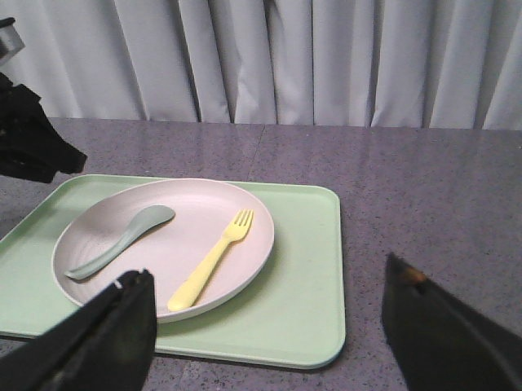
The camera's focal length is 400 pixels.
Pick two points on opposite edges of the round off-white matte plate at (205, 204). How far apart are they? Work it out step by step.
Actual size ~ 21.8 cm
Opposite edges: (54, 278), (273, 224)
Size in pixels = sqrt((273 - 54)**2 + (278 - 224)**2) = 226 px
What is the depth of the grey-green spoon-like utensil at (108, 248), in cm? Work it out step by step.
Actual size ~ 14.0 cm
Opposite edges: (69, 277), (167, 206)
Size in pixels = sqrt((167 - 69)**2 + (277 - 206)**2) = 121 px
Distance from the camera = focal length * actual size / size in pixels = 400 * 14.0 / 121 = 46.3 cm
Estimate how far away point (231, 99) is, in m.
0.768
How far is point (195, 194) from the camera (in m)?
0.516
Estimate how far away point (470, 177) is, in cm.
56.7
